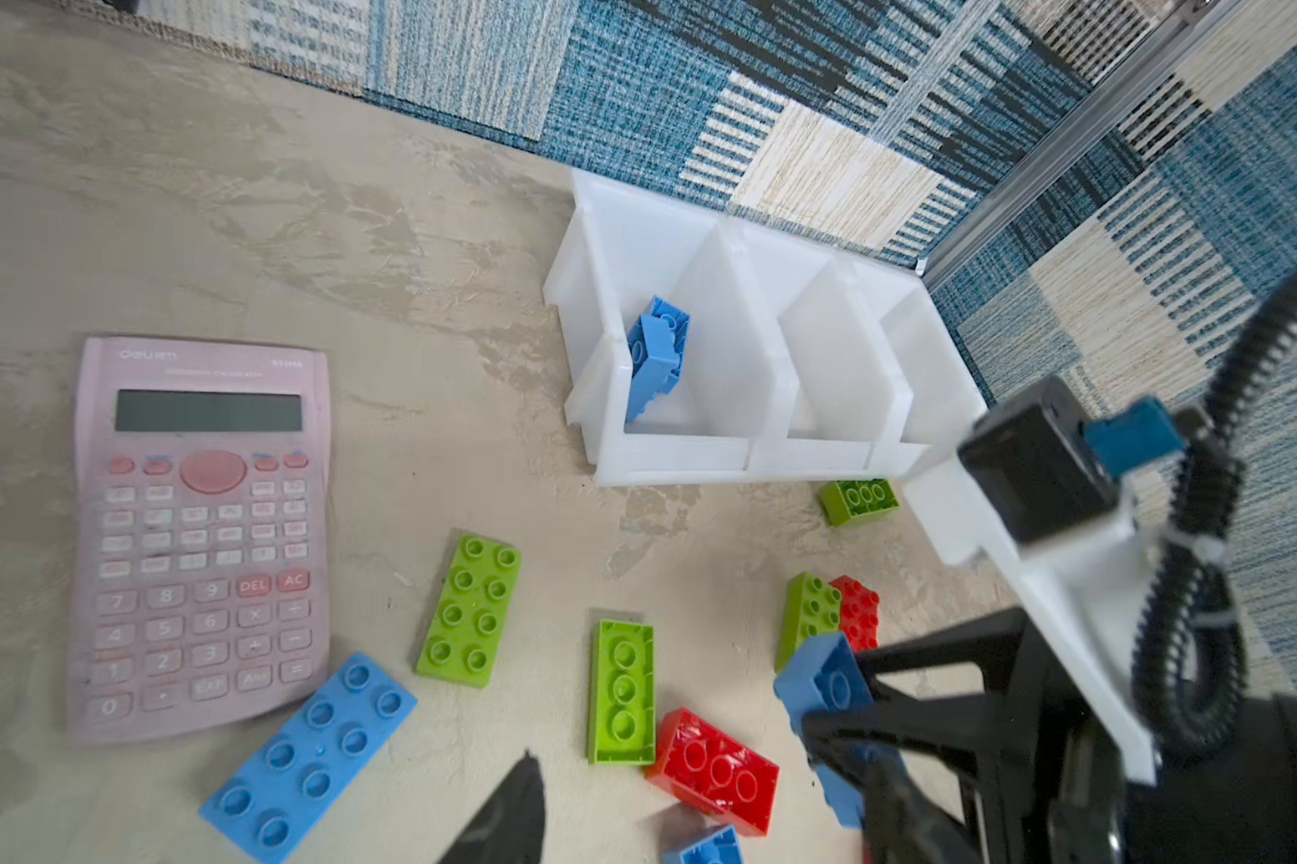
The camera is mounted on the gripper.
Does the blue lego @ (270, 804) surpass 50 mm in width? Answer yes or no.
No.
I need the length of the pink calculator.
It comes to about 153 mm.
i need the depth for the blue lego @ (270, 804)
196 mm or so.
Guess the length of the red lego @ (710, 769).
I make the red lego @ (710, 769) about 69 mm.
